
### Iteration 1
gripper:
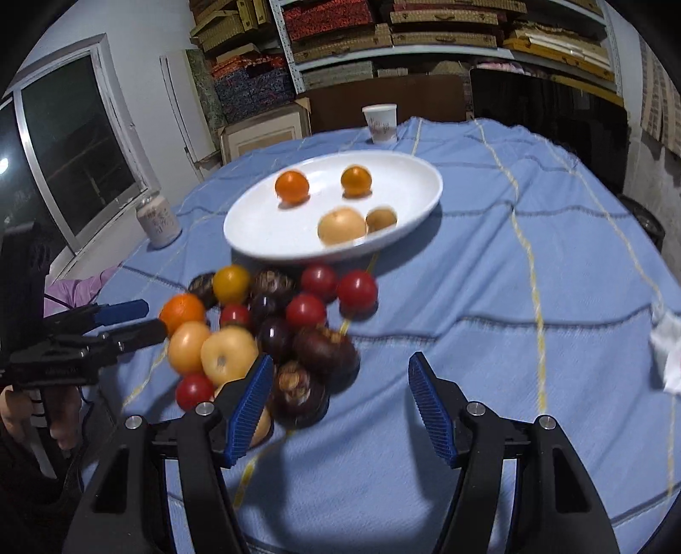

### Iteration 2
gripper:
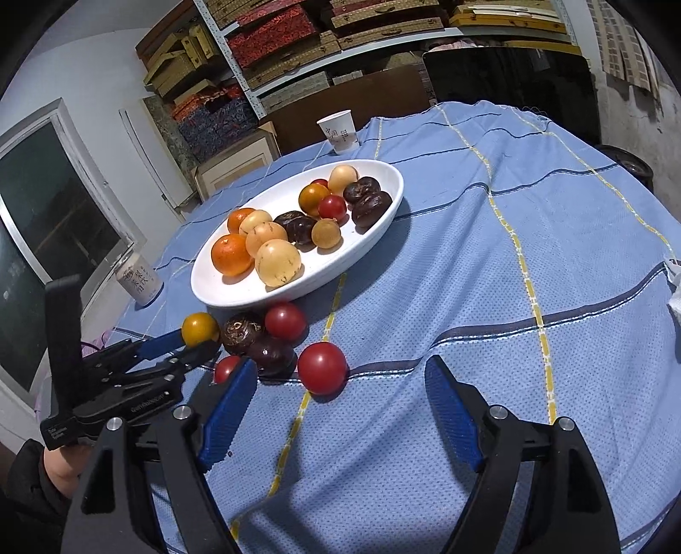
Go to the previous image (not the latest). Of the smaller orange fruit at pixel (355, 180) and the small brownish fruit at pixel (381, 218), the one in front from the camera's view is the small brownish fruit.
